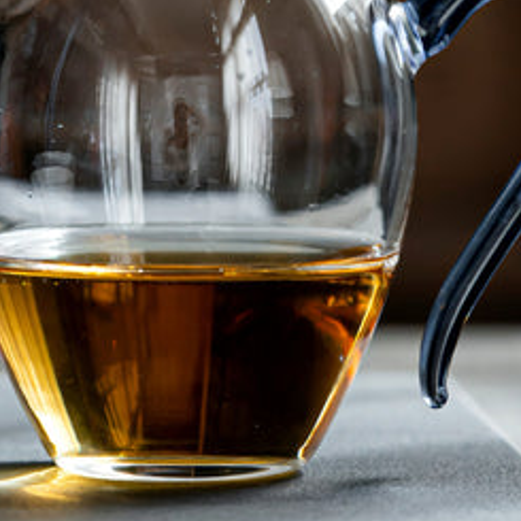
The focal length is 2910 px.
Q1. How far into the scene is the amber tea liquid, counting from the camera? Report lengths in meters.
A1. 0.506 metres

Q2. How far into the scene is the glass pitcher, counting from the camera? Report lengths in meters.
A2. 0.507 metres

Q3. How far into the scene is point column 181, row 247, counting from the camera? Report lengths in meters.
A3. 0.515 metres

